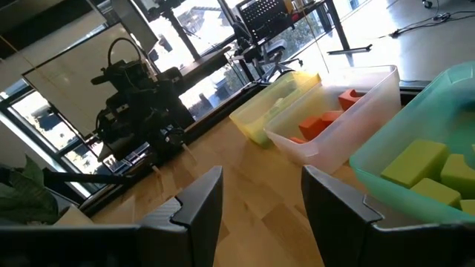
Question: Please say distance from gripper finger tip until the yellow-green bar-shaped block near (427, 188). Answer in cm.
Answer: 18.5

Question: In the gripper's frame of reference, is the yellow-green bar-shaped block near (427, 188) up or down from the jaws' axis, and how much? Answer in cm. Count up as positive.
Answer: -6.2

